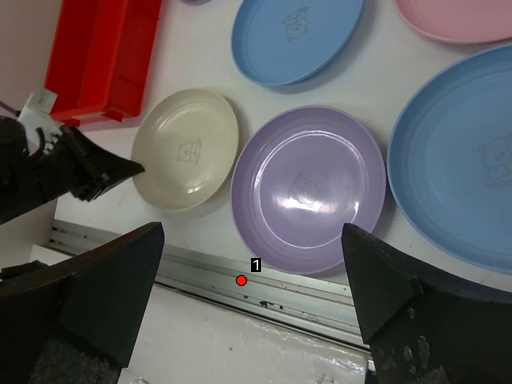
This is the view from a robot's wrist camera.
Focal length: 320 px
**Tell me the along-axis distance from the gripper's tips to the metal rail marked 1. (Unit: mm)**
97 millimeters from the fingertips.

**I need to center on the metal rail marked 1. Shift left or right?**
Confirmed: left.

